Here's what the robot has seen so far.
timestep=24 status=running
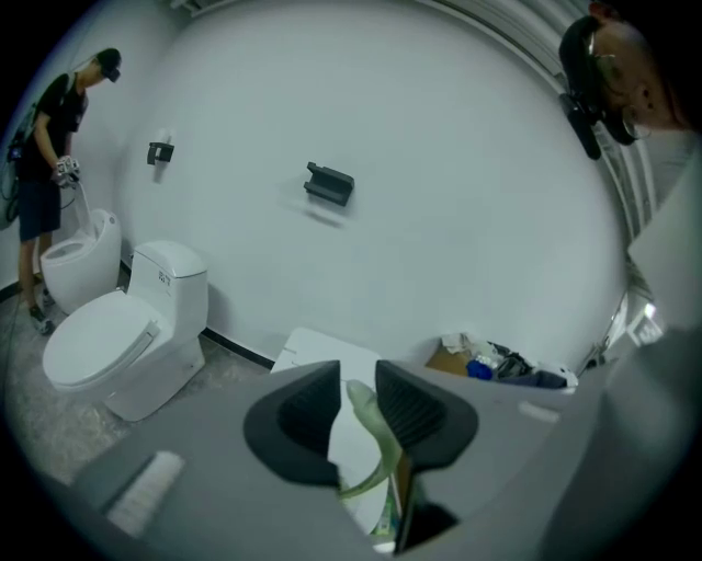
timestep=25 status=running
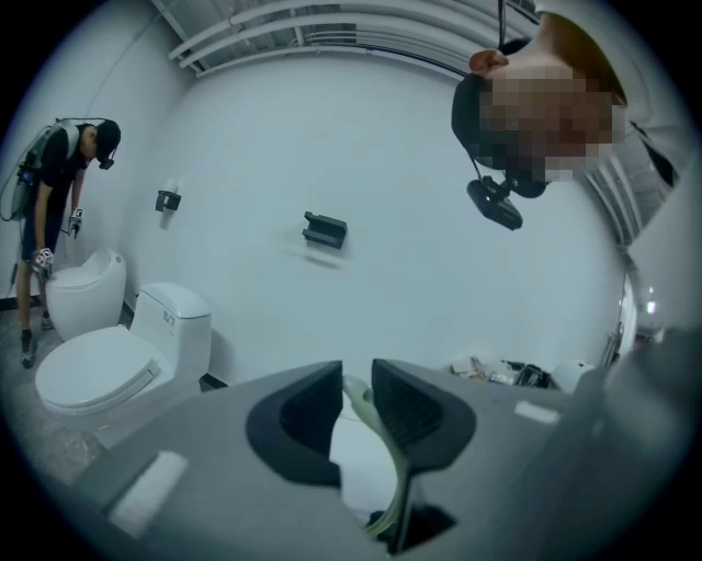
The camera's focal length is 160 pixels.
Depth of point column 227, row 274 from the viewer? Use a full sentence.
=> Looking through the camera, point column 227, row 274 is about 738 mm away.
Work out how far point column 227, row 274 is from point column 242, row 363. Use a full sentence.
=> The vector from point column 227, row 274 to point column 242, row 363 has a length of 489 mm.
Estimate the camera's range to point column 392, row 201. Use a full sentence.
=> Looking through the camera, point column 392, row 201 is about 699 mm away.
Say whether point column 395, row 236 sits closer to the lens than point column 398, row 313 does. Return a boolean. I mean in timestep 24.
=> True
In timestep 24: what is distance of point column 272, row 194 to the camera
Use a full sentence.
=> Along the camera's viewing axis, point column 272, row 194 is 623 mm out.
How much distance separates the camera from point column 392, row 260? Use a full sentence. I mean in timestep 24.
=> From where the picture was taken, point column 392, row 260 is about 688 mm away.
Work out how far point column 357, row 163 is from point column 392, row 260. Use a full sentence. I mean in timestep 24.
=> The real-world distance between point column 357, row 163 and point column 392, row 260 is approximately 420 mm.
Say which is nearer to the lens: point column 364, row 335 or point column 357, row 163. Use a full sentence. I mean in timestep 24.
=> Between point column 357, row 163 and point column 364, row 335, the nearer to the camera turns out to be point column 357, row 163.
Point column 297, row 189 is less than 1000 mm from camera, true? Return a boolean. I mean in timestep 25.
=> True
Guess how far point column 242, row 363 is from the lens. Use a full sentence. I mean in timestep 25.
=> The distance between the camera and point column 242, row 363 comes out to 752 mm.
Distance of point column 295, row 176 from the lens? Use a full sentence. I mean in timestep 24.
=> The depth of point column 295, row 176 is 599 mm.
